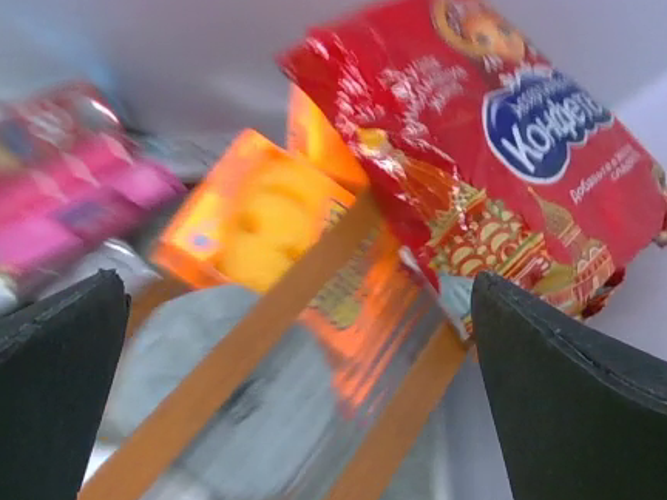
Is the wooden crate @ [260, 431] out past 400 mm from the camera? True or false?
False
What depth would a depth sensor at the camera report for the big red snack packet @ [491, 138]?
Looks like 327 mm.
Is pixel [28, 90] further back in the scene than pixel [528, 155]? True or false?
True
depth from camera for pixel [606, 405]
I'd estimate 83 mm.
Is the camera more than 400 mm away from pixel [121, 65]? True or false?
True
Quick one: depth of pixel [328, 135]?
Around 449 mm.
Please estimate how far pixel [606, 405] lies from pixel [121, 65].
roughly 545 mm
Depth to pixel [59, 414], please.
113 mm or so.
